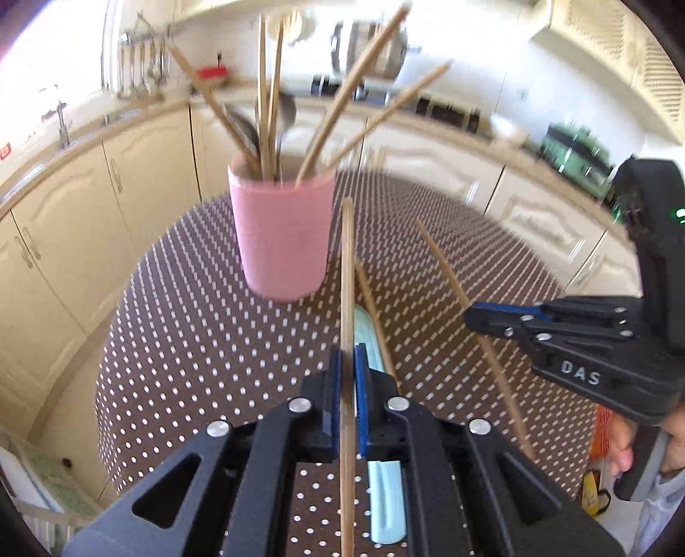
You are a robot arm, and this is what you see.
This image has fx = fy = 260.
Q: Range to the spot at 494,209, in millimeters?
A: 643 millimeters
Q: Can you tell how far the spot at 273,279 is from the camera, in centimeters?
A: 21.3 centimeters
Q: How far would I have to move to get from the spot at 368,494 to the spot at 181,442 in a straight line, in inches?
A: 5.1 inches
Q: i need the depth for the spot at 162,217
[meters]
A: 0.956 meters
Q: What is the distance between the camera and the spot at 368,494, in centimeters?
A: 13.0 centimeters
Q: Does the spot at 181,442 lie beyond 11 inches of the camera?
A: nope
